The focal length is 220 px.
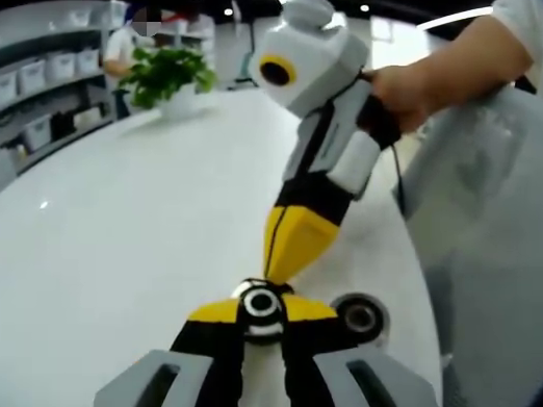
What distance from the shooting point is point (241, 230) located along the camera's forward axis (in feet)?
0.69

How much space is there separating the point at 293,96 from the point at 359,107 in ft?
0.18

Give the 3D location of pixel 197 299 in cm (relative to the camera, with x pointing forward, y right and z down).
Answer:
(14.5, -5.3, 7.1)

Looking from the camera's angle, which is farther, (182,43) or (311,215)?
(182,43)

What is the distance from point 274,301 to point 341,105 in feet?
0.42

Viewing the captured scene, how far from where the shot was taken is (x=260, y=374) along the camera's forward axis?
101 mm

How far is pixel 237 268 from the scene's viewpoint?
172 millimetres

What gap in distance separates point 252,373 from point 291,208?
0.331 feet

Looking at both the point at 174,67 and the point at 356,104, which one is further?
the point at 174,67

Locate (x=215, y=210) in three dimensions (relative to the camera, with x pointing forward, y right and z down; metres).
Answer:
(0.240, -0.061, 0.008)

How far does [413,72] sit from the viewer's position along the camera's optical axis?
0.14m

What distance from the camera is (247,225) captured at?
0.717ft

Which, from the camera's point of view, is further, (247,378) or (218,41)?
(218,41)

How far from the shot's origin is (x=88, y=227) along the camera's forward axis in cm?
21.1

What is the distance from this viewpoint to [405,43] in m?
3.19

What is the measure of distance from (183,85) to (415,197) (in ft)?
2.44

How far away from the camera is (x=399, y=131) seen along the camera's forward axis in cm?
16.2

